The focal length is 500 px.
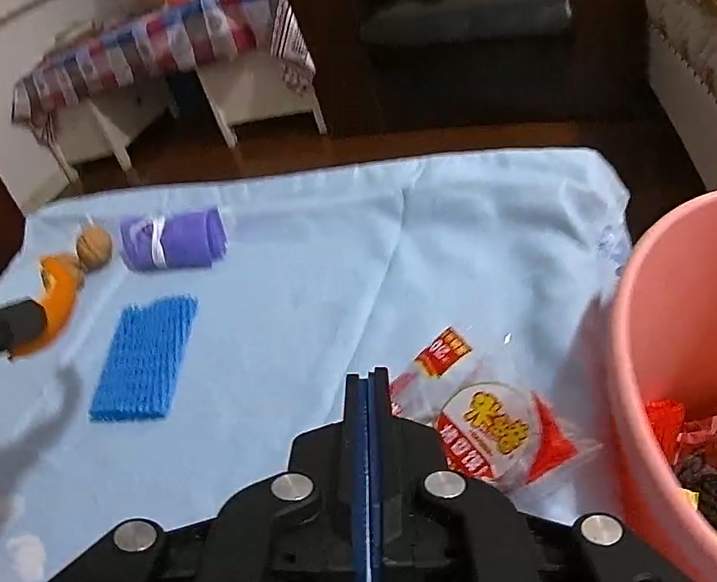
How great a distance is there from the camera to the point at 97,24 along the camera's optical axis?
1.753 meters

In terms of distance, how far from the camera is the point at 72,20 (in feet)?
5.954

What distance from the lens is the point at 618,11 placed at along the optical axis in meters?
0.972

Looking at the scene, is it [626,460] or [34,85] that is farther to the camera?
[34,85]

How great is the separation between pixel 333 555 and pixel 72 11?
2560mm

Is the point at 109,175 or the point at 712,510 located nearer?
the point at 712,510

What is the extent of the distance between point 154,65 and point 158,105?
1.960ft

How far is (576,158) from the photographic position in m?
0.296

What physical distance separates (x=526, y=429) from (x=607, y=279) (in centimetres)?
11.3

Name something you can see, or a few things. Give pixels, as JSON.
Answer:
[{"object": "clear red-and-white snack wrapper", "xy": [484, 428]}]

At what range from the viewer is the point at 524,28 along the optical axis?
1.072 m

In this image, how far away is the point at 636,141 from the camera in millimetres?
1103

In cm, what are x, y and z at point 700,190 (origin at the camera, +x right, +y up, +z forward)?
(76.9, 21.2, 92.8)

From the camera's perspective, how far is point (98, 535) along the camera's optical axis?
0.683ft

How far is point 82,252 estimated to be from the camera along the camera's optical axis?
1.205ft

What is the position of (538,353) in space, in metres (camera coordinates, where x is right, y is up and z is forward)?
(0.083, -0.030, 0.221)

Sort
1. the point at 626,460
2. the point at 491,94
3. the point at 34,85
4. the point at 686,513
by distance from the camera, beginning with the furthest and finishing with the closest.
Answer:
the point at 34,85, the point at 491,94, the point at 626,460, the point at 686,513

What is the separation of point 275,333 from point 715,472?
0.328 meters
